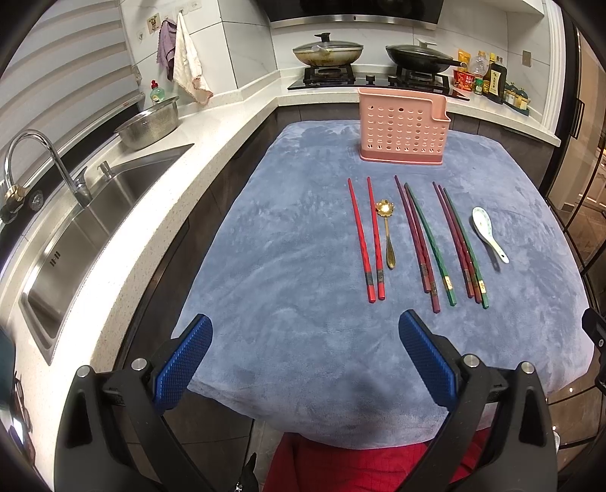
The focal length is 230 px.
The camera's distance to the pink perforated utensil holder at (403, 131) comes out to 376 millimetres.
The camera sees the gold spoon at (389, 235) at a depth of 317 millimetres.
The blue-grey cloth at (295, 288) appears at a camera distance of 284 millimetres.
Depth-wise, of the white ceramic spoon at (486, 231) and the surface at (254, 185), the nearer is the white ceramic spoon at (486, 231).
